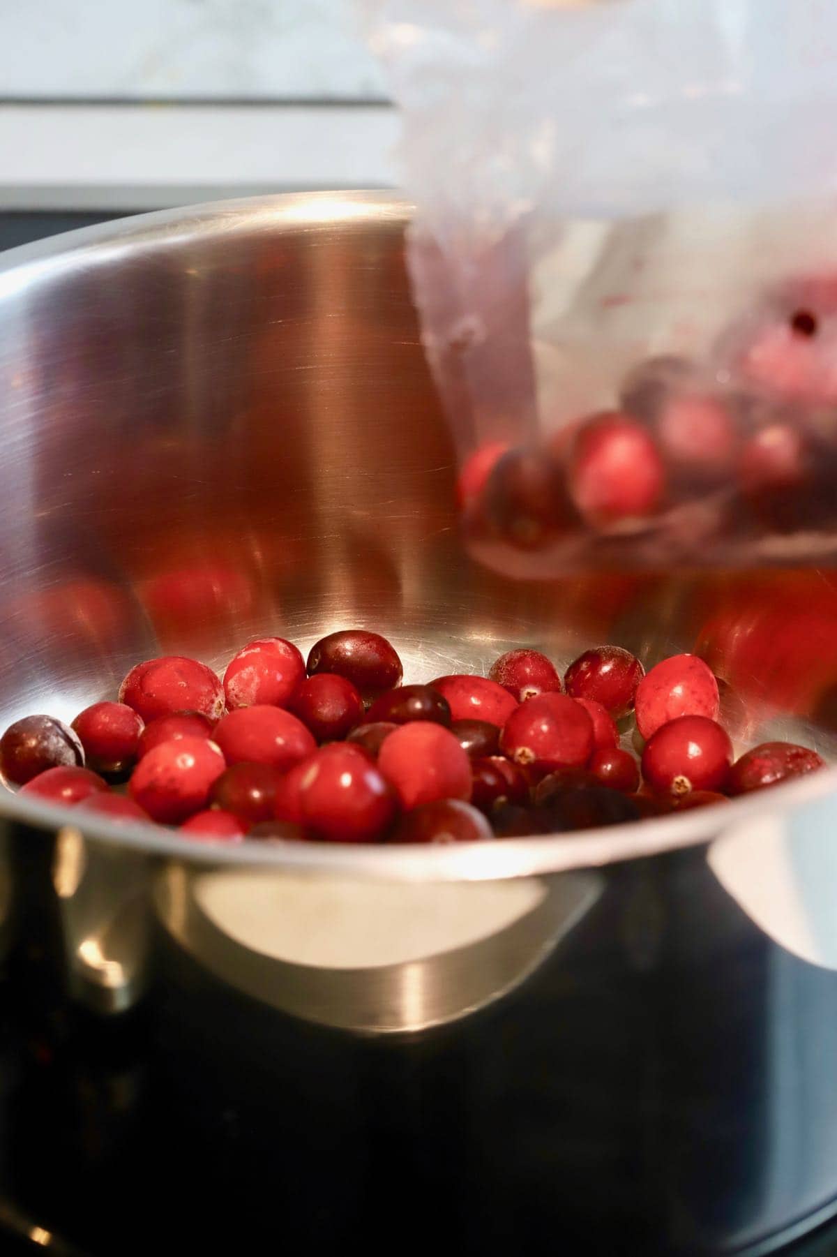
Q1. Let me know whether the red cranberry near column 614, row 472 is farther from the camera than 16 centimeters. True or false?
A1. True.

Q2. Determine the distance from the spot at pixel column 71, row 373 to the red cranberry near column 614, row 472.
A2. 9.9 centimeters.

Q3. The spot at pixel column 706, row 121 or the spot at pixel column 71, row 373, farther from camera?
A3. The spot at pixel column 71, row 373.

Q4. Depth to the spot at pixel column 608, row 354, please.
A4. 31.5 centimeters.

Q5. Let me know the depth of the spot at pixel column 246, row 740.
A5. 33.0 centimeters.

